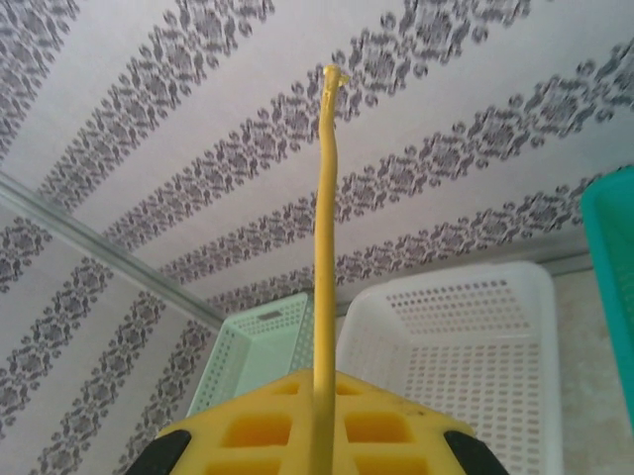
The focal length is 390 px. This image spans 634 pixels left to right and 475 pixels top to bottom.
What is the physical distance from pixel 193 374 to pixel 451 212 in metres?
0.70

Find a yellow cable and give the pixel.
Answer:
(325,247)

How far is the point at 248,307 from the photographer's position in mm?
895

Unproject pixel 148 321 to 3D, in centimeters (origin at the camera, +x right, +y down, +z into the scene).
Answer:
(-37.3, 17.5, 85.6)

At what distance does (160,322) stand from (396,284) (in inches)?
23.35

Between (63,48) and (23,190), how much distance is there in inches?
15.08

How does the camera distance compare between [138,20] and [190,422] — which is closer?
[190,422]

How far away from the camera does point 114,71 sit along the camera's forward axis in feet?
1.54

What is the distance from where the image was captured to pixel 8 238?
707 mm

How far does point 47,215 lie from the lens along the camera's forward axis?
74.9cm

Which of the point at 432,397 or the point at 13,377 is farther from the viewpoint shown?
the point at 13,377

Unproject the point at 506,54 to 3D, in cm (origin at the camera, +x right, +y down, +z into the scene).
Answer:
(17.0, -16.8, 34.6)

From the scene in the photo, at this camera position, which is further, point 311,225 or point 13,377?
point 13,377

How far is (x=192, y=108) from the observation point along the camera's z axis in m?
0.48

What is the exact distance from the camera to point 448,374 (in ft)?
1.64

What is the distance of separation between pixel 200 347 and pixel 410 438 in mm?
941

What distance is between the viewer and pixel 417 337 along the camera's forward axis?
1.835 feet

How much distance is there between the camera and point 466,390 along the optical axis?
473mm
